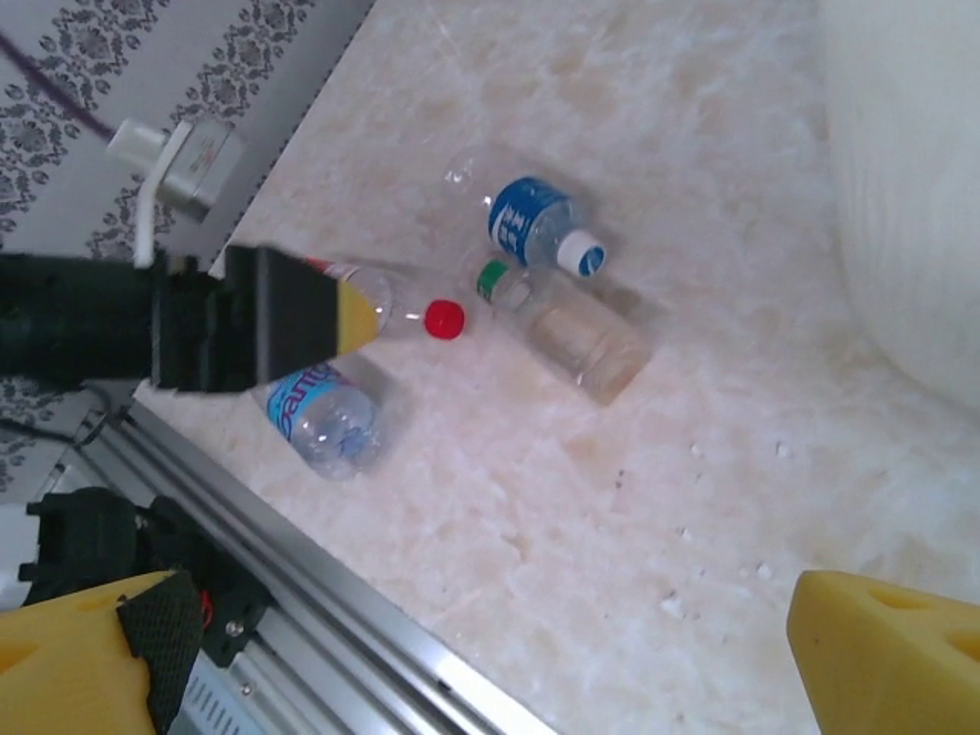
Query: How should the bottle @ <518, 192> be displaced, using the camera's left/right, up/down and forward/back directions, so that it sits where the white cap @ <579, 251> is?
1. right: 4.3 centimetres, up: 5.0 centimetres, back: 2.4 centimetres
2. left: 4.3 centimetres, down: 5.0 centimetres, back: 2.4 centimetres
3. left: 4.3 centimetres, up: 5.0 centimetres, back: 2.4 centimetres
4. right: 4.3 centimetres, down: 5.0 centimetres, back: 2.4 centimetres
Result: 4
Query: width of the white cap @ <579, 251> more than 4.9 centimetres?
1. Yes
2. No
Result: 2
